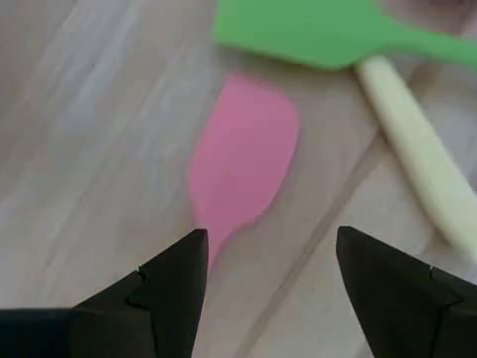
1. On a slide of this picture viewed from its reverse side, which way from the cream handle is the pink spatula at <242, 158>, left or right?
right
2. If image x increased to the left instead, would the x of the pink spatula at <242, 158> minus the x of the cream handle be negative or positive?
positive
